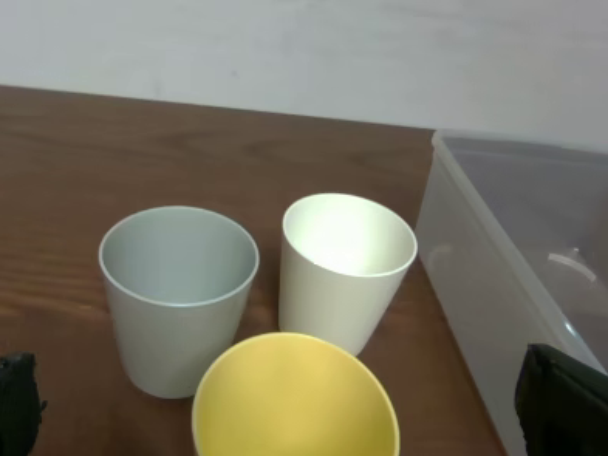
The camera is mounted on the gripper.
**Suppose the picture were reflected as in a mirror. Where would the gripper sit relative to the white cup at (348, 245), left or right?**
right

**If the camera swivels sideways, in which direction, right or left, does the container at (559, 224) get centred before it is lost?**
right

